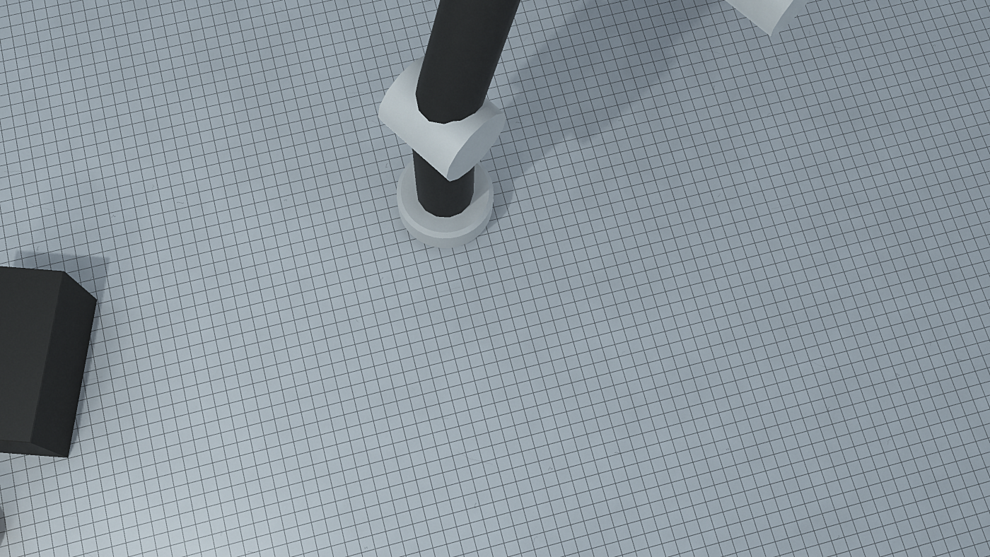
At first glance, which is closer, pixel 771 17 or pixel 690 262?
pixel 771 17

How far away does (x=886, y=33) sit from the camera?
107.5 cm

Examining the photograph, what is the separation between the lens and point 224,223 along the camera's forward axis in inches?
39.36

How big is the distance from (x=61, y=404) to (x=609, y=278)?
1.556 ft

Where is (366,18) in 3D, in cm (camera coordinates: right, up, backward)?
(-12.2, 24.8, -106.3)

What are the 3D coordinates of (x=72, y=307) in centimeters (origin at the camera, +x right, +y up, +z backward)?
(-34.7, -2.4, -91.8)

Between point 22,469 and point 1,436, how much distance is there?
0.09m

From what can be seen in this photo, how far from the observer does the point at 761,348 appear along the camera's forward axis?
3.219 ft

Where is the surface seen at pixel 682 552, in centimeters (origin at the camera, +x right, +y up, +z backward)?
(15.5, -22.7, -92.9)

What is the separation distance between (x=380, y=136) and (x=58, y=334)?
12.98 inches

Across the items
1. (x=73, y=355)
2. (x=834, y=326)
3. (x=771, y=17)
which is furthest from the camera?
(x=834, y=326)

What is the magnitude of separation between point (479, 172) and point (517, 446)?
0.24 metres

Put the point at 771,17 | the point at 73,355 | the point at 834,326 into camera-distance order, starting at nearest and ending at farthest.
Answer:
the point at 771,17, the point at 73,355, the point at 834,326

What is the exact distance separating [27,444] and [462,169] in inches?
15.65

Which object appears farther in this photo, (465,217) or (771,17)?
(465,217)

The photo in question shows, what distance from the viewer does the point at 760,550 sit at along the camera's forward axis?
3.054 ft

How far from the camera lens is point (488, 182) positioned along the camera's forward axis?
0.98m

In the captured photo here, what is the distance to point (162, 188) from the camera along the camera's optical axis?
1008 millimetres

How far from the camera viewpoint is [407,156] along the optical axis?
1.02 m

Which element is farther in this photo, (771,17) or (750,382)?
(750,382)

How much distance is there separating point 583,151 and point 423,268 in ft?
0.61

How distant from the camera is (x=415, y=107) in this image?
31.70 inches

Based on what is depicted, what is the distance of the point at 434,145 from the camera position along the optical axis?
2.646 feet
